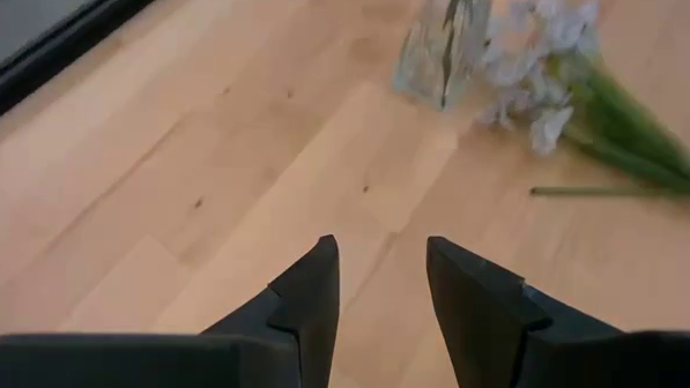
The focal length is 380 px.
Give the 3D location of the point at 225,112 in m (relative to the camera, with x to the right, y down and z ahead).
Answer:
(-0.091, -0.062, 0.287)

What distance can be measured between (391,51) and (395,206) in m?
0.138

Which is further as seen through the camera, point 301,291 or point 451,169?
point 451,169

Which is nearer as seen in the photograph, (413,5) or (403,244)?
(403,244)

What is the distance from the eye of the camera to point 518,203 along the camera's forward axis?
256 millimetres

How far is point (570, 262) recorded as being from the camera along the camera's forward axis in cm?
24.0

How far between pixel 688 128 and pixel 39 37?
505 mm

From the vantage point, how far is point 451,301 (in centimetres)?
8.5

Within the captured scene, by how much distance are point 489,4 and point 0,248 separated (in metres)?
0.359

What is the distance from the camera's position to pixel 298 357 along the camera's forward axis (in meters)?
0.061

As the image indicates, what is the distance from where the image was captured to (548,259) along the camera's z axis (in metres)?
0.241

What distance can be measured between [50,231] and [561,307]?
0.984ft

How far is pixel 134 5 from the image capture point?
0.329 metres

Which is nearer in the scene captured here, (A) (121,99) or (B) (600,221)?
(B) (600,221)

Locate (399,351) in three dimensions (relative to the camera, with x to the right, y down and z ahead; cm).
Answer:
(3.2, 9.3, 22.0)

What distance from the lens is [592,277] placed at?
0.236 metres

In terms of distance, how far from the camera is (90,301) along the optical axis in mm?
232
